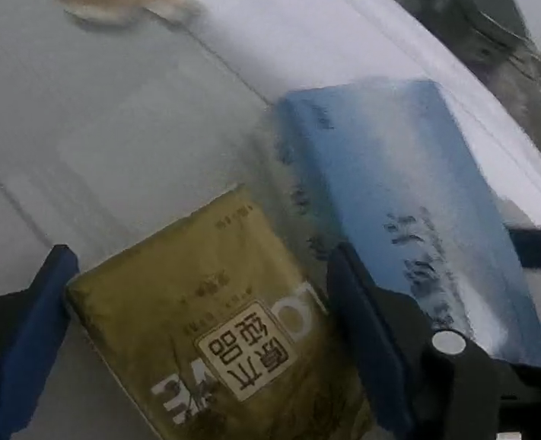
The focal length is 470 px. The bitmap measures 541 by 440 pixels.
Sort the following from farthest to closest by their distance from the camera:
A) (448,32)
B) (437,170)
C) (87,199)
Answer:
(448,32) > (437,170) > (87,199)

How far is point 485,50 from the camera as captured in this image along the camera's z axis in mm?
1042

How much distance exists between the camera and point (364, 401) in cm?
11.0

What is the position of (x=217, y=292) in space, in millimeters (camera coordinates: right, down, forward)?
(-12, 17, 106)

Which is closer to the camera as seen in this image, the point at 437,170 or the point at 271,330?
the point at 271,330

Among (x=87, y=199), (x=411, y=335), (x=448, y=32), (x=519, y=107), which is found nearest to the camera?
(x=411, y=335)

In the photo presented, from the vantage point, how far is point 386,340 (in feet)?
0.29

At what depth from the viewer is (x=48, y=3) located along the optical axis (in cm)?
15.2

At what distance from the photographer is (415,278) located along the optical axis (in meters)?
0.13

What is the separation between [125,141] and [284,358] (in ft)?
0.28

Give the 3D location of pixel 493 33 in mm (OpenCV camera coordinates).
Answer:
(565, -427, 992)

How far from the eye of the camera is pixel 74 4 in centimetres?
15.7

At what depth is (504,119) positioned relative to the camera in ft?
0.83

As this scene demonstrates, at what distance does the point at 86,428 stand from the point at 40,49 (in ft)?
0.41

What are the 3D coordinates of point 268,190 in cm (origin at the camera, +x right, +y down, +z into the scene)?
(-0.1, -1.0, 16.1)

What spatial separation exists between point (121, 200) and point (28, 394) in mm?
73

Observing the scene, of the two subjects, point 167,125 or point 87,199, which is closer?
point 87,199

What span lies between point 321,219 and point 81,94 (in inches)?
3.51

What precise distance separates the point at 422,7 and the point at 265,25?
1.17m

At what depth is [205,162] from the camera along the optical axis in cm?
15.5

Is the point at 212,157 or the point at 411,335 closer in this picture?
the point at 411,335

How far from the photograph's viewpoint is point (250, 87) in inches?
6.94

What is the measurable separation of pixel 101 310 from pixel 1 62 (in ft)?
0.33
